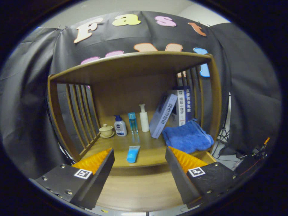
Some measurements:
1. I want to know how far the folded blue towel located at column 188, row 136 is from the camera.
32.6 cm
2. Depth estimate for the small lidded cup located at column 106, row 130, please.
49.5 cm
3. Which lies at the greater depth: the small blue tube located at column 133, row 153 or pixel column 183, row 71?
pixel column 183, row 71
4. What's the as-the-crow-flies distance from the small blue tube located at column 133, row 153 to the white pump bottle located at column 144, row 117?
26.6 cm
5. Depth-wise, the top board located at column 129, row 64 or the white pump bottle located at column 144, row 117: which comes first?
the top board
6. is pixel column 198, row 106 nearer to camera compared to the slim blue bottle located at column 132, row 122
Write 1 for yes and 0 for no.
1
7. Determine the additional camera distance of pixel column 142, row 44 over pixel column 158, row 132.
7.3 cm
